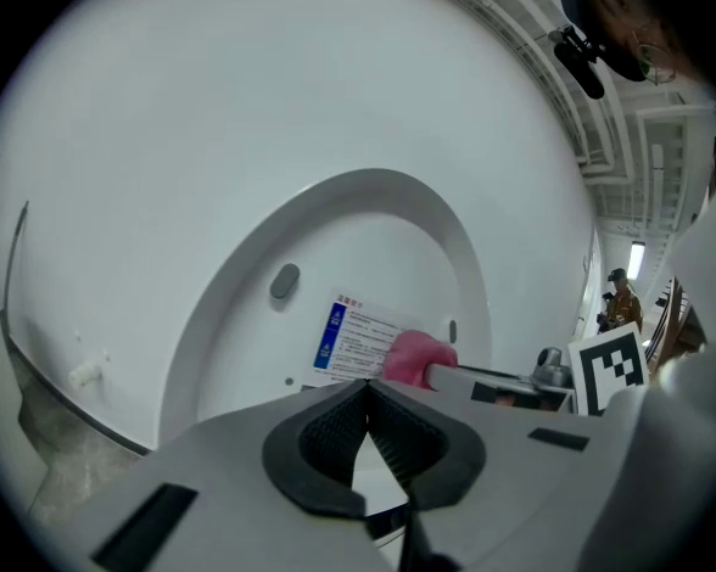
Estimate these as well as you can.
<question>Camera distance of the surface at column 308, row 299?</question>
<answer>Measured from the camera, the surface at column 308, row 299 is 7.8 inches away.</answer>
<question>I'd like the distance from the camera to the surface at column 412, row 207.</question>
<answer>The distance from the camera to the surface at column 412, row 207 comes out to 9.9 inches.</answer>
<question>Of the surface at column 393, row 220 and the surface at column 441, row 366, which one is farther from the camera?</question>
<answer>Between the surface at column 441, row 366 and the surface at column 393, row 220, the greater distance from the camera belongs to the surface at column 393, row 220.</answer>
